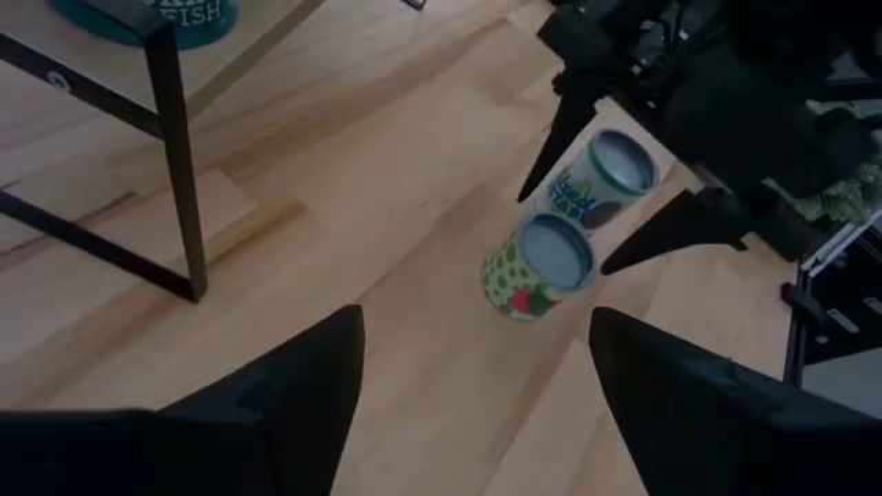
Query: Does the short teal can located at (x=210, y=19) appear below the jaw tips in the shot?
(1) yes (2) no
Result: 2
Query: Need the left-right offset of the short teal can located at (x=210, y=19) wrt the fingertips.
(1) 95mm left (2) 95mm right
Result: 1
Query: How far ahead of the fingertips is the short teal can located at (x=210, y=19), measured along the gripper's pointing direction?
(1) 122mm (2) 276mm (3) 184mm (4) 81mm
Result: 4
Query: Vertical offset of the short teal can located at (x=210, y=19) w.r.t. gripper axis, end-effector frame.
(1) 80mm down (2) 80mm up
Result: 2
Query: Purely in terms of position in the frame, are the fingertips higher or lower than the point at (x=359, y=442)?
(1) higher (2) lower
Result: 1
